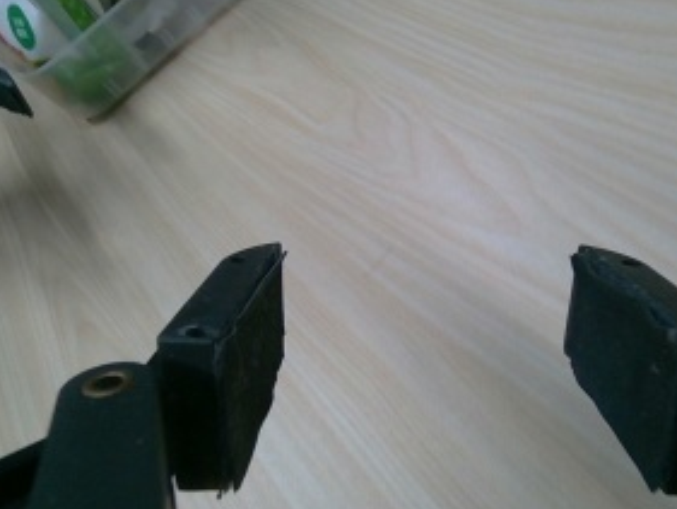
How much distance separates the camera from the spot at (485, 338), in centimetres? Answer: It's about 18.5 cm away.
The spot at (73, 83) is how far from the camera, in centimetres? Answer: Looks like 34.3 cm.
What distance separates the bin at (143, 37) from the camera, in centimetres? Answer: The bin at (143, 37) sits about 35.3 cm away.
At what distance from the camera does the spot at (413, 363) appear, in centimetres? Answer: It's 19.3 cm away.
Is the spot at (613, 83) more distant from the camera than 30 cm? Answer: no
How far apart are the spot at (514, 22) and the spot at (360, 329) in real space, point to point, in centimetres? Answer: Best guess: 17.4 cm.
